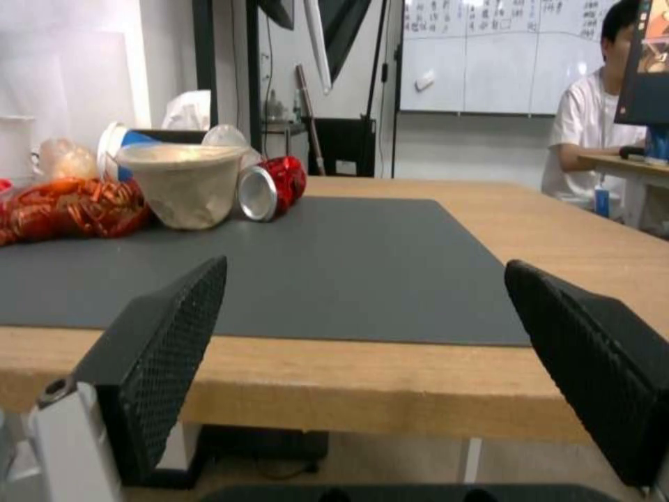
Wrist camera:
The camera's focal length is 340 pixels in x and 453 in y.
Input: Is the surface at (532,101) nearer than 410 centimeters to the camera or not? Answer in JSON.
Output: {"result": true}
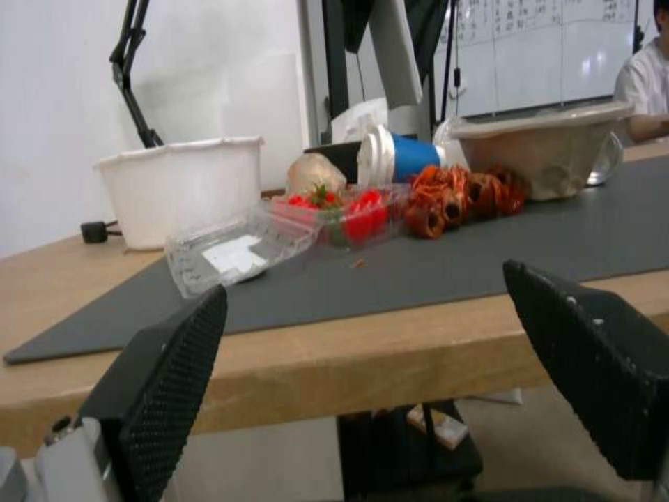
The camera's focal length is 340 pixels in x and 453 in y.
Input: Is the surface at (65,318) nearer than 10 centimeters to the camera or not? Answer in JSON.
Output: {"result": false}
